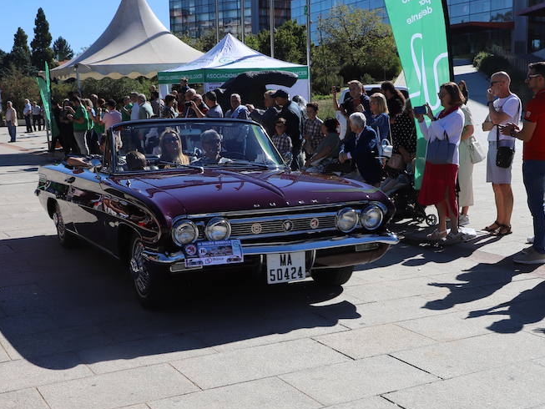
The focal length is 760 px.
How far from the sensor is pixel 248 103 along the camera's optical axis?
20376 millimetres

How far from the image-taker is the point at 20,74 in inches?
2805

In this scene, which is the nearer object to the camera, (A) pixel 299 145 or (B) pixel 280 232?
(B) pixel 280 232

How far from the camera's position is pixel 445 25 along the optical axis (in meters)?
9.63

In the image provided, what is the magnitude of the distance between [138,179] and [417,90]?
16.1 ft

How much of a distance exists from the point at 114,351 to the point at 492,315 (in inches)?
114

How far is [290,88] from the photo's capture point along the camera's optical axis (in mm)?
21480

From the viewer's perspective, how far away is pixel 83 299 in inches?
263

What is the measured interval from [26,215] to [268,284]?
6585 millimetres

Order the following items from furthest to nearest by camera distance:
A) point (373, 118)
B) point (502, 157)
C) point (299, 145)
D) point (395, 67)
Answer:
point (395, 67) > point (299, 145) > point (373, 118) > point (502, 157)

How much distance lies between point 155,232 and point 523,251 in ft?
13.6

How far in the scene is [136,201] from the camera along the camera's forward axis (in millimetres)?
5864

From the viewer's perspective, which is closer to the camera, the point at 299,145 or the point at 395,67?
the point at 299,145

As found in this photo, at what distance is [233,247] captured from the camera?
559cm

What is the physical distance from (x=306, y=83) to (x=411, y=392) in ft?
56.4

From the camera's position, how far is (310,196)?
5963 millimetres

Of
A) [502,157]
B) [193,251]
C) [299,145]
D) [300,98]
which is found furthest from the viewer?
[300,98]

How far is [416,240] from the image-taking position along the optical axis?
895 centimetres

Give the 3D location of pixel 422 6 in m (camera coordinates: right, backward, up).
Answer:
(1.97, -10.04, 2.58)

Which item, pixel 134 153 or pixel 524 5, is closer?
pixel 134 153

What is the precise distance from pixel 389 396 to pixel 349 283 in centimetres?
284

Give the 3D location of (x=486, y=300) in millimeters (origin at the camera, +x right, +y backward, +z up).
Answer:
(1824, -6315, -817)

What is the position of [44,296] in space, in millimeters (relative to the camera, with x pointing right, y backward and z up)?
(-2007, -6798, -821)
